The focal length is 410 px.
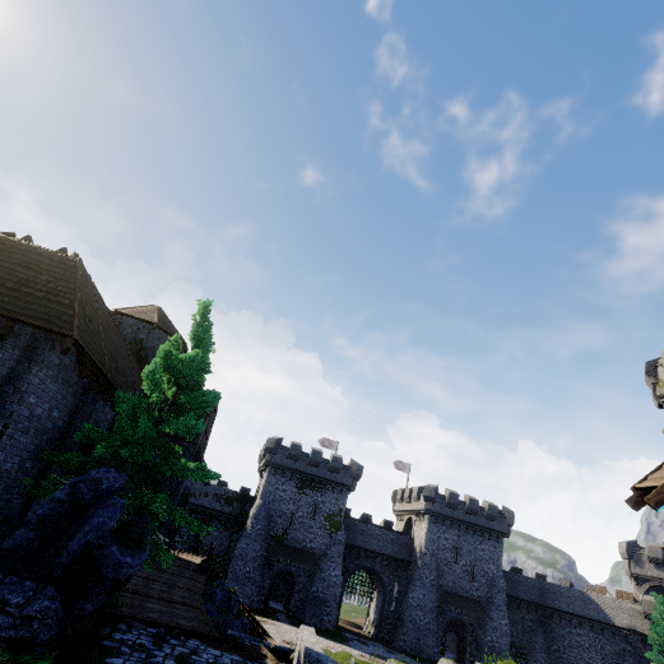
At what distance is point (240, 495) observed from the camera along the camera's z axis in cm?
4618

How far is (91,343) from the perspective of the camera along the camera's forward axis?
11800mm

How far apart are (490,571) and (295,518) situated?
935 inches

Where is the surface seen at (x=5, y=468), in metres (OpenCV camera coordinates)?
(-8.22, 3.45, 9.57)

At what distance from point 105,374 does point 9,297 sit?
339cm

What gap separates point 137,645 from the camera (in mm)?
8070

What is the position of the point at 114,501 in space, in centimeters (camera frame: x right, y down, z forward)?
(-516, 403, 911)

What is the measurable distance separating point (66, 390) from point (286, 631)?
30904 millimetres

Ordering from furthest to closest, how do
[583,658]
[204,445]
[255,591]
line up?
1. [583,658]
2. [255,591]
3. [204,445]

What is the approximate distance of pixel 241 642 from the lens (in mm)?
10493

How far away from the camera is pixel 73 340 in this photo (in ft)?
32.8

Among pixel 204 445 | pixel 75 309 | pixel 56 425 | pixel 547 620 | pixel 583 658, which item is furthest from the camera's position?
pixel 547 620

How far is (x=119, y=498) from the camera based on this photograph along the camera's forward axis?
920 cm

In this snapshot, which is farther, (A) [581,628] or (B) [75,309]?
(A) [581,628]

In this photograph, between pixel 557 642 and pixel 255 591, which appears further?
pixel 557 642

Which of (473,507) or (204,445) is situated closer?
(204,445)

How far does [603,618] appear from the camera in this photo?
1719 inches

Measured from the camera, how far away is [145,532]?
10.1 meters

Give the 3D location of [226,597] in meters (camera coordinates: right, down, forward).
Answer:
(-4.23, 10.58, 15.40)

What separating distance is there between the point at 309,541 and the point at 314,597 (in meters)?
5.34

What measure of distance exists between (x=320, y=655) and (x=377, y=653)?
34.8 m

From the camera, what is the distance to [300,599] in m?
41.0

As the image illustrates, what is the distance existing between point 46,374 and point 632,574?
61.8 metres
